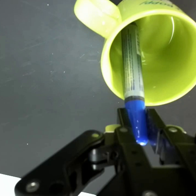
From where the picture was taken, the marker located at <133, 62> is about 185 mm away.
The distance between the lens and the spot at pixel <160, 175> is 88 mm.
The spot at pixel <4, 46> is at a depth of 271 mm.
